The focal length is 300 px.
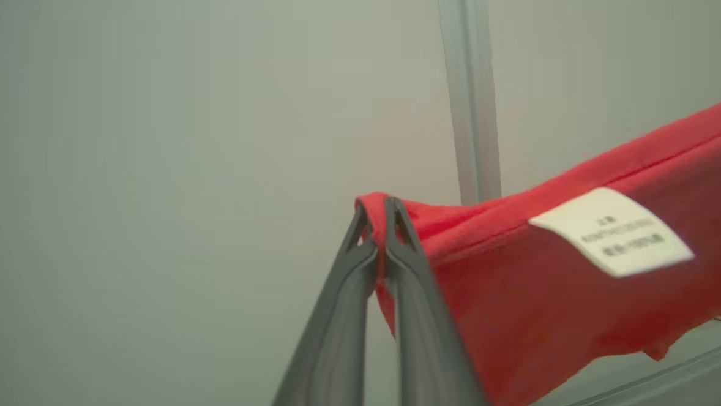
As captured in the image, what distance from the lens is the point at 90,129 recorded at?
0.280 metres

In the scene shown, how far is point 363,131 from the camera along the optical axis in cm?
34.4

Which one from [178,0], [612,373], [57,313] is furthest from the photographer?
[612,373]

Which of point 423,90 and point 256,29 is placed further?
point 423,90

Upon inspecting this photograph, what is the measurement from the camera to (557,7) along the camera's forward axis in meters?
0.332

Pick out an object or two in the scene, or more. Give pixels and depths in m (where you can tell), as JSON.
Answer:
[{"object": "upright strip", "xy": [469, 90], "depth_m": 0.350}, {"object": "pale wall", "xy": [164, 134], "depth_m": 0.297}, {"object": "white care label", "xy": [610, 231]}, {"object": "red garment", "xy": [530, 299]}]

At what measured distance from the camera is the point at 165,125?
0.967 feet

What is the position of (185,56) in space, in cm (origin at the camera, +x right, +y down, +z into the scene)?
(-16.7, -14.1, 28.2)

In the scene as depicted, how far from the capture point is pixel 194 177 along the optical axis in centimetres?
31.5

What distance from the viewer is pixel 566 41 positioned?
345 mm

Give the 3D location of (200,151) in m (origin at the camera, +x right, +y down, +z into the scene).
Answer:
(-0.163, -0.053, 0.310)

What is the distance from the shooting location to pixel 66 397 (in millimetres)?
346

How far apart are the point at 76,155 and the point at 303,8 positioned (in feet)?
0.860

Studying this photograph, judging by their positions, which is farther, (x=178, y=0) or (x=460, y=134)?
(x=460, y=134)

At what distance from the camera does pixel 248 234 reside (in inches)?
13.65

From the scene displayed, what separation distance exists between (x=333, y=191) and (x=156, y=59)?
217mm

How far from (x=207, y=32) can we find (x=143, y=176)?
156 mm

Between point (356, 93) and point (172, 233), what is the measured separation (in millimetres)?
251
